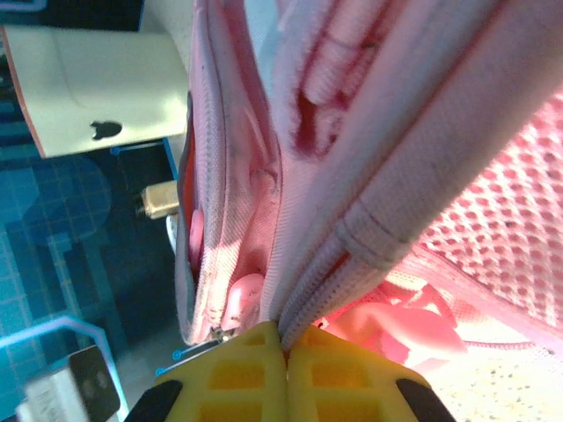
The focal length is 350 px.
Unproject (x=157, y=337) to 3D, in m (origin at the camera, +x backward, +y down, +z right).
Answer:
(-0.679, 0.243, -0.249)

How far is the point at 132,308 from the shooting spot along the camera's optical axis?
0.665 meters

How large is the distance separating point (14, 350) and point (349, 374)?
71.7 cm

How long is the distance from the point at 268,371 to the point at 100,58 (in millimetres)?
499

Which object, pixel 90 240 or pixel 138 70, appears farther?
pixel 90 240

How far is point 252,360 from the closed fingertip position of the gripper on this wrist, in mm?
24

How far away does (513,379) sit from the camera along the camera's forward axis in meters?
0.184

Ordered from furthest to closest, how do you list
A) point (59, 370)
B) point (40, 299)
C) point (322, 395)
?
point (40, 299), point (59, 370), point (322, 395)

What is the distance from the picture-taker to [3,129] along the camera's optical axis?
0.607 m

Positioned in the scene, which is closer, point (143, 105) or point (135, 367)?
point (143, 105)

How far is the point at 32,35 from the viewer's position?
0.413m

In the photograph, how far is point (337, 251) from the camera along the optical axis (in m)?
0.070

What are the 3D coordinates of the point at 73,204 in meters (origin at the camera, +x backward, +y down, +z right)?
(-0.639, -0.019, -0.392)

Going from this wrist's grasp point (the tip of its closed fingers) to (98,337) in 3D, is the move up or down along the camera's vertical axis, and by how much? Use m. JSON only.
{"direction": "down", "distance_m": 0.193}

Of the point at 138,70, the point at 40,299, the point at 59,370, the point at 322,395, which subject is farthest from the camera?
the point at 40,299

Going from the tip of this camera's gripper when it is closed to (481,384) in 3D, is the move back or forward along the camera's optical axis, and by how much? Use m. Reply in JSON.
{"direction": "forward", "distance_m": 0.108}

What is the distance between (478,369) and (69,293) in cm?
65.7

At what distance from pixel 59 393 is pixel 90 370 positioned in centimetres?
2.3

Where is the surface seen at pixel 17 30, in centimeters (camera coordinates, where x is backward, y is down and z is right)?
(-41.1, -22.2, -31.9)

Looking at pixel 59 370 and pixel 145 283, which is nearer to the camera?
pixel 59 370

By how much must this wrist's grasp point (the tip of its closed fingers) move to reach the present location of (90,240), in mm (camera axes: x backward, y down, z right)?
(-551, 14, -364)

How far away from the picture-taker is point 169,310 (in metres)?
0.696

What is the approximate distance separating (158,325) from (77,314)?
146 mm

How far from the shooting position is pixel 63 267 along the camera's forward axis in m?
0.621

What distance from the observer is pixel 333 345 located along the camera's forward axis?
76 mm

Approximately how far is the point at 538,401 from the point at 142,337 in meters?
0.653

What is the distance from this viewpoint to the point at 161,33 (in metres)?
0.508
